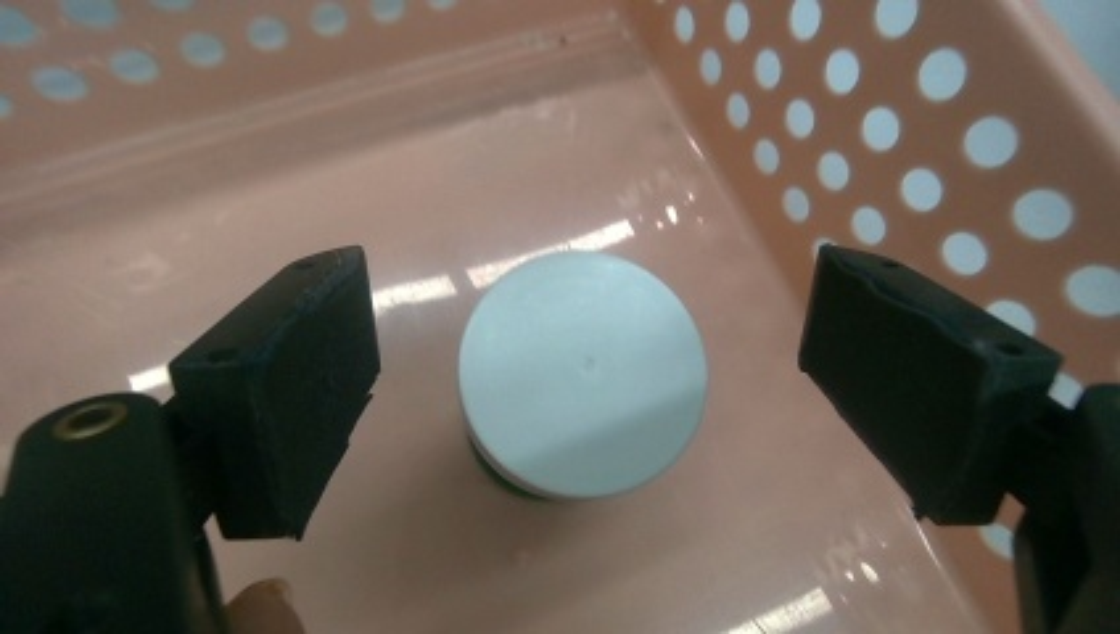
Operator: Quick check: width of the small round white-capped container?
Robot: Approx. 0.039 m.
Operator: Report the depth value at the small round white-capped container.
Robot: Approx. 0.090 m.
